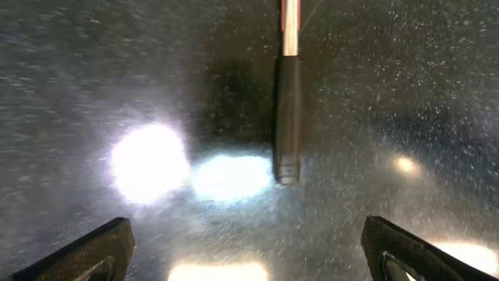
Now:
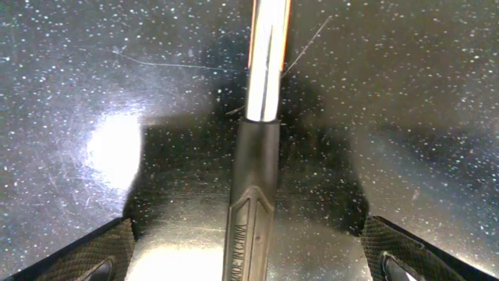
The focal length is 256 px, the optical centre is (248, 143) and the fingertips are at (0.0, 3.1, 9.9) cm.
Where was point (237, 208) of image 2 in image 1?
[282, 106]
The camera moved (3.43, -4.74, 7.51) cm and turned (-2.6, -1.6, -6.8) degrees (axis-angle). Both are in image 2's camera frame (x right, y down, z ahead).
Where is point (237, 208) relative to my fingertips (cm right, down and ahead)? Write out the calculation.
Match in image 1: (282, 106)
Lens distortion: small
Corrected for the turn = (282, 106) rotated by (2.6, 1.6, 6.8) degrees = (294, 99)
Parallax in y = 99 - 208 = -109 px
Pixels from centre = 99 - 143 = -44 px
Depth = (focal length * move down - pixels from centre * move ahead) / parallax = (256 * (-4.74) - (-44) * 7.51) / (-109) = (-1213.44 - (-330.44)) / (-109) = -883 / (-109) = 8.1 cm
Right of the camera = (x - centre x) * depth / focal length = (237 - 248) * 8.1 / 256 = -0.3 cm
Down from the camera = (y - centre y) * depth / focal length = (208 - 143) * 8.1 / 256 = 2.1 cm
From the fingertips = (right, down, depth) - fingertips = (-0.3, 2.1, 8.1) - (0.0, 3.1, 9.9) = (-0.3, -1.0, -1.8) cm
Between the fingers? maybe
